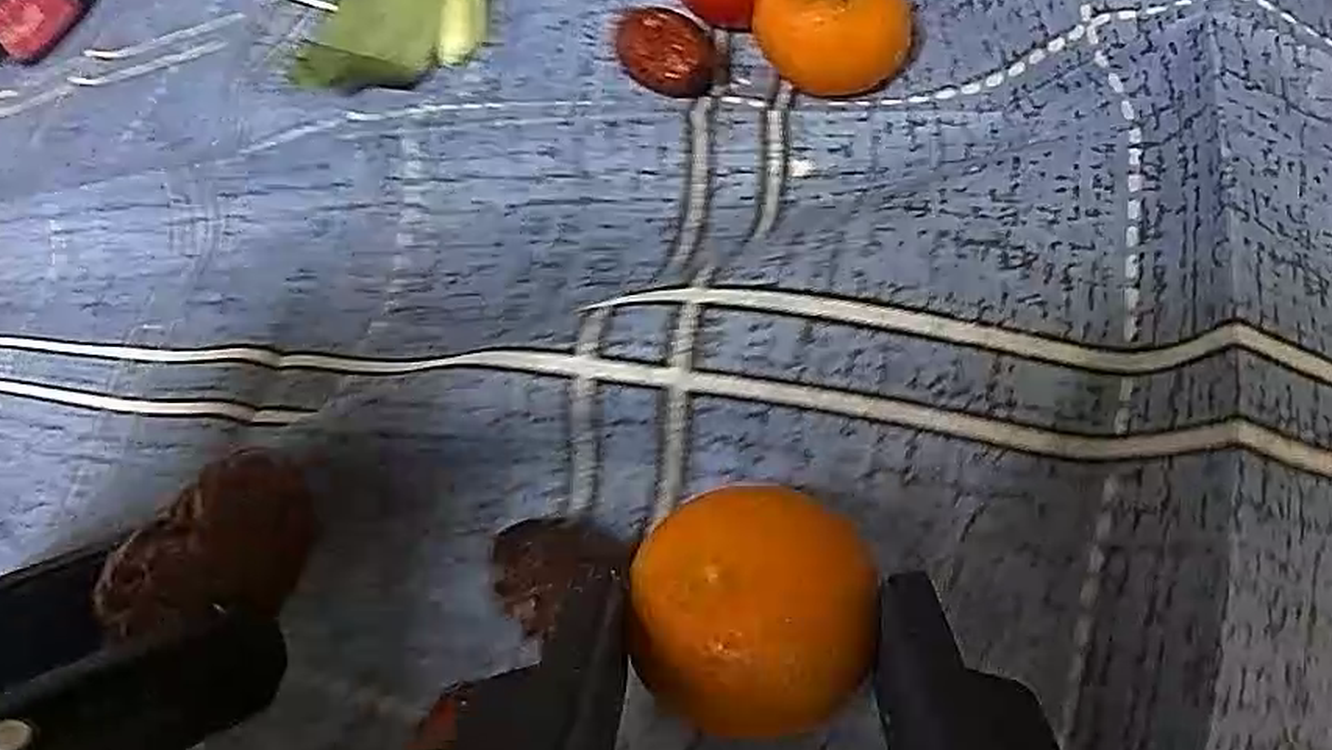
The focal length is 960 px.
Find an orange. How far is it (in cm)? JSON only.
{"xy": [751, 613], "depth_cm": 11.0}
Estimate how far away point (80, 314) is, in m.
0.239
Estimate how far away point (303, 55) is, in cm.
23.1
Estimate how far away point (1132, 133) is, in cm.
16.3
